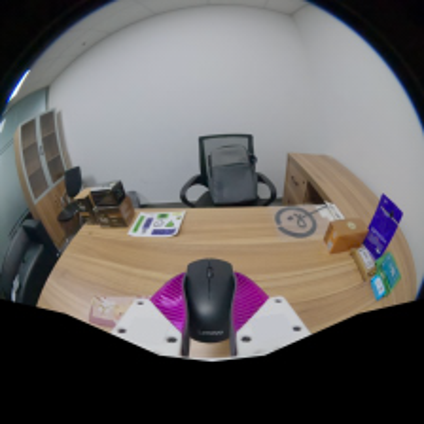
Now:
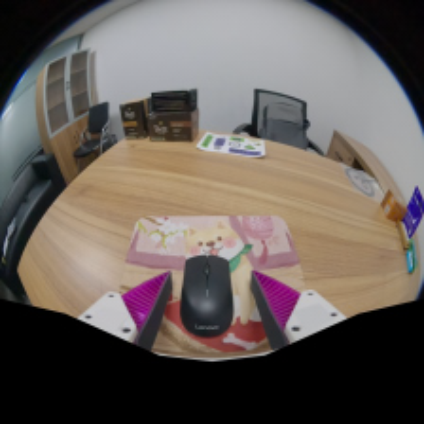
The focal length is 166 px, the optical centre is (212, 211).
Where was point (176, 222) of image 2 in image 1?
[110, 300]
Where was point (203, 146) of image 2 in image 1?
[133, 232]
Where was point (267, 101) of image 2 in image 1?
[211, 148]
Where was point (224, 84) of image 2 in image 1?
[175, 135]
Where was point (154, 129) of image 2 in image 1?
[100, 220]
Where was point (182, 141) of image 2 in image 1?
[121, 227]
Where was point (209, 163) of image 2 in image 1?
[134, 250]
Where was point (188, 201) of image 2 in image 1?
[116, 285]
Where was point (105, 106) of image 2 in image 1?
[77, 171]
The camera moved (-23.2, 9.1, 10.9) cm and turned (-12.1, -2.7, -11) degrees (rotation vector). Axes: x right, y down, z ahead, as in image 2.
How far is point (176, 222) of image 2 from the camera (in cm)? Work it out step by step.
In image 1: (110, 300)
Lens distortion: too large to triangulate
Estimated depth ≈ 27.1 cm
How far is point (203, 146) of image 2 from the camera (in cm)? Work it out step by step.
In image 1: (133, 232)
Lens distortion: too large to triangulate
Estimated depth ≈ 46.2 cm
